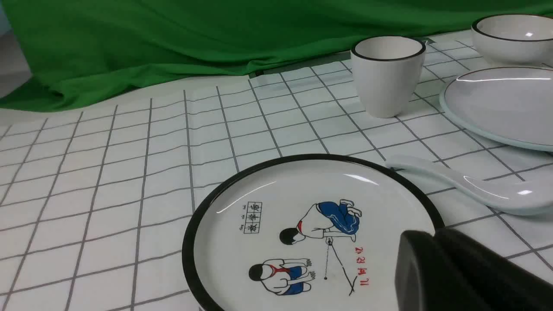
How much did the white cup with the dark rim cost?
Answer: Can't tell from the photo.
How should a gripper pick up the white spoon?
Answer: Grip it gently by its handle and lift it slowly so it doesn't slip or knock against the dishes.
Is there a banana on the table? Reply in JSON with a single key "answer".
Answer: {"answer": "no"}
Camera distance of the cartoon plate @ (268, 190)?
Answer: roughly 35.4 cm
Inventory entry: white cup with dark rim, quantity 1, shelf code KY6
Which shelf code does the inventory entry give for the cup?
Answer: KY6
